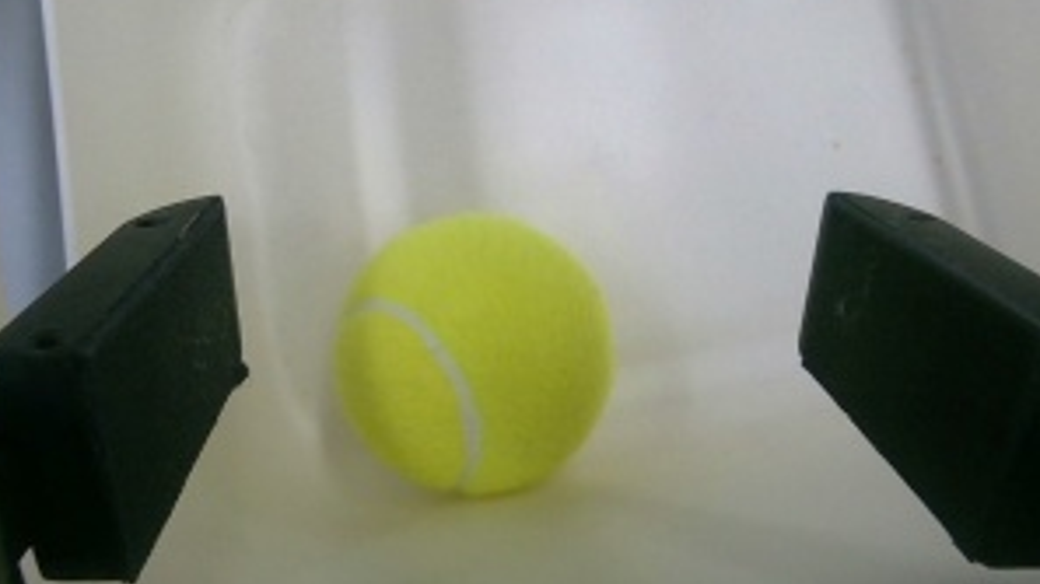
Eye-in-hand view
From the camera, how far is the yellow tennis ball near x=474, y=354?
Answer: 18.8 cm
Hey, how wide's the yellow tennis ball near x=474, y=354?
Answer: 7.1 cm
